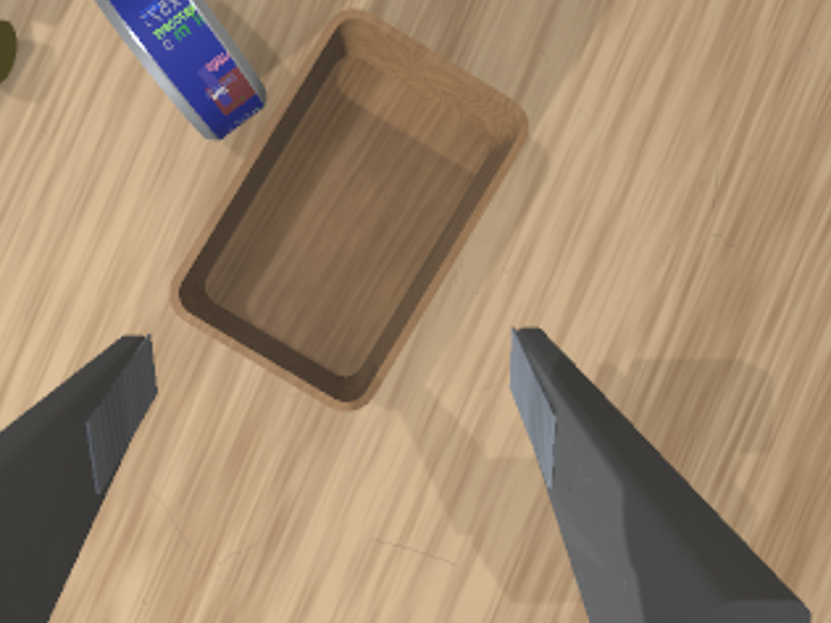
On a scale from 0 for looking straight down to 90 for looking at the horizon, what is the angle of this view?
8°
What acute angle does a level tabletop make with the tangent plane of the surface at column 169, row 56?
19°
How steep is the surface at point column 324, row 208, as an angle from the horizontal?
0°
